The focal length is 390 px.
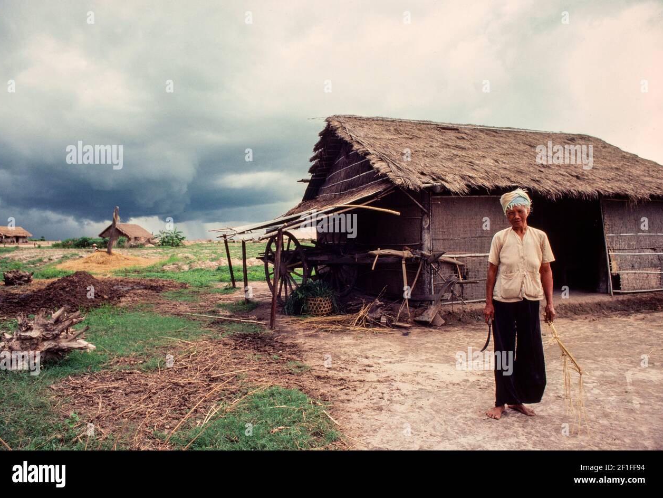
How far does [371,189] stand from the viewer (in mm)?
8812

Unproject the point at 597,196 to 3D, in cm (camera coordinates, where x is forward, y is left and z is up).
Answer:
(1007, -682, 135)

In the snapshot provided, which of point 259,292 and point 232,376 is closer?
point 232,376

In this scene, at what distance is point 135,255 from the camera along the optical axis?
28.3m

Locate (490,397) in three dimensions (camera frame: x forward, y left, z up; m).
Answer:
(4.26, -1.73, -1.61)

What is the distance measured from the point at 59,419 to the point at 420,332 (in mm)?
5942

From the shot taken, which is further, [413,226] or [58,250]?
[58,250]

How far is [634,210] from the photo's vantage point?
1112 cm

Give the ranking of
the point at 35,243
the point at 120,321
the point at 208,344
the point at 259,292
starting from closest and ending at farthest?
the point at 208,344 < the point at 120,321 < the point at 259,292 < the point at 35,243

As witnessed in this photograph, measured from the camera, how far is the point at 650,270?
1113 centimetres

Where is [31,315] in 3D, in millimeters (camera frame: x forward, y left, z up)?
(9306, 7177, -1576)

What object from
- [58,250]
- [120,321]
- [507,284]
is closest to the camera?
[507,284]

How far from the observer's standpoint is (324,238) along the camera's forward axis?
13.1 m

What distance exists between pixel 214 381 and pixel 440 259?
219 inches

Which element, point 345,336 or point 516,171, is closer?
point 345,336

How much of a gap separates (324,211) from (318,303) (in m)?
2.22

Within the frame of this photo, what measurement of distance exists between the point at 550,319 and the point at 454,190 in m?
5.23

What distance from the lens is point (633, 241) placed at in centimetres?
1105

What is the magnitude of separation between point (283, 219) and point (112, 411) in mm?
5765

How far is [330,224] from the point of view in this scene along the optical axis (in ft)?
36.4

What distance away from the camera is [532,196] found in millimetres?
10251

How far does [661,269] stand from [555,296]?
3.76 metres
